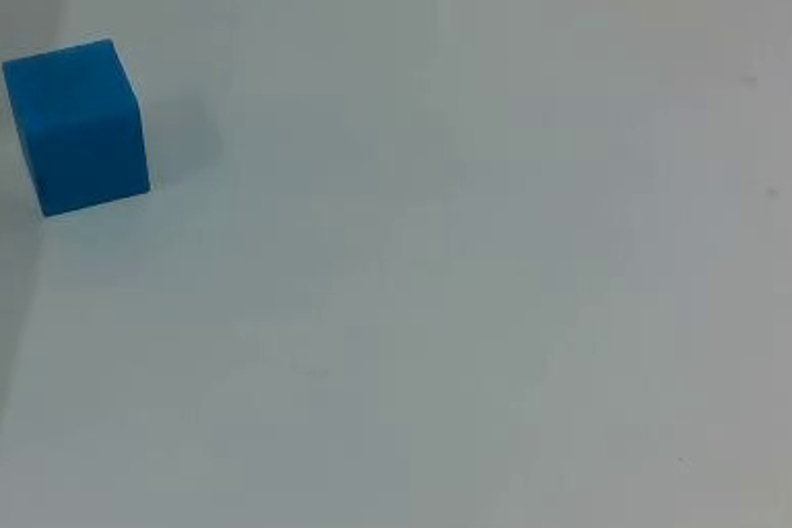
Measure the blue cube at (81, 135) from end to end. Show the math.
Real size: about 6.7 cm
Edge pixels: (60, 50), (98, 202)
Size in the image = sqrt((98 - 60)^2 + (202 - 50)^2) = 157 px
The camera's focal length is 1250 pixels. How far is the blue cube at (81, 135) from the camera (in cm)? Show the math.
Distance = focal length * real size / size in the image = 1250 * 6.7 / 157 = 53.3 cm
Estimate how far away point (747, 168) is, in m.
0.551
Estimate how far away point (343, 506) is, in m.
0.447
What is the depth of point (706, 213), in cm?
53.4
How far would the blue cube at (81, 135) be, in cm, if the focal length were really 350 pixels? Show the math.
Distance = focal length * real size / size in the image = 350 * 6.7 / 157 = 14.9 cm
